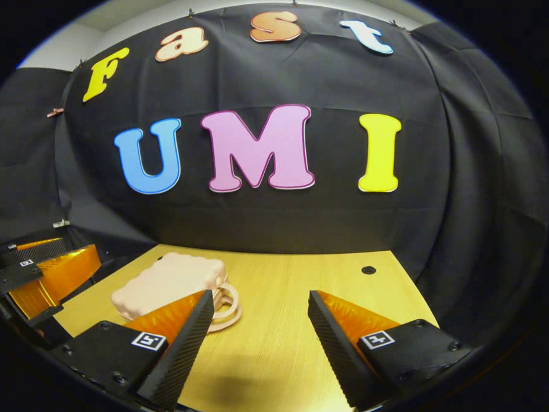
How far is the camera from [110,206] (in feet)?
2.408

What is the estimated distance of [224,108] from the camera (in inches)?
23.29

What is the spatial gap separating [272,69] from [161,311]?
755mm

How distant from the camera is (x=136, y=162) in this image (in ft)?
2.134

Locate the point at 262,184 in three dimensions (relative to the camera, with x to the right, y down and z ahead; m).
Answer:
(-0.042, -0.083, 0.676)

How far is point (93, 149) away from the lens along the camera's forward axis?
23.93 inches

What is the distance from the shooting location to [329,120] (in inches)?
22.84

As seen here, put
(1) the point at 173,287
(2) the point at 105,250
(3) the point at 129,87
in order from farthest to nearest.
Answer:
(2) the point at 105,250 > (3) the point at 129,87 > (1) the point at 173,287

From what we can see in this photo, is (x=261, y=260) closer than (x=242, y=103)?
No

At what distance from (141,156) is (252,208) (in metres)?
0.515

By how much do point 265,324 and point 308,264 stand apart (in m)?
0.344

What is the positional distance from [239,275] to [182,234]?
34.2cm

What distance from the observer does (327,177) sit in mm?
648

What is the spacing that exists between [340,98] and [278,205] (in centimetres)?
47.9

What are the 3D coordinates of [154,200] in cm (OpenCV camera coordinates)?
(-50.6, -2.9, 73.3)

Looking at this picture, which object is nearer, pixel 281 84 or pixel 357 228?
pixel 281 84

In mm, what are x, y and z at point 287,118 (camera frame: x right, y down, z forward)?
(48, -320, 586)

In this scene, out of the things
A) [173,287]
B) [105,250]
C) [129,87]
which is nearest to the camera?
[173,287]

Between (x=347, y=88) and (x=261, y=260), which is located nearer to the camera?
(x=347, y=88)

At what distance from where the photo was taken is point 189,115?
604mm

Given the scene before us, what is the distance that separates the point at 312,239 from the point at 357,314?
66.1cm

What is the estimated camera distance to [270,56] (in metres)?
0.518

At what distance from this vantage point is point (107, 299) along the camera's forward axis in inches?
17.07
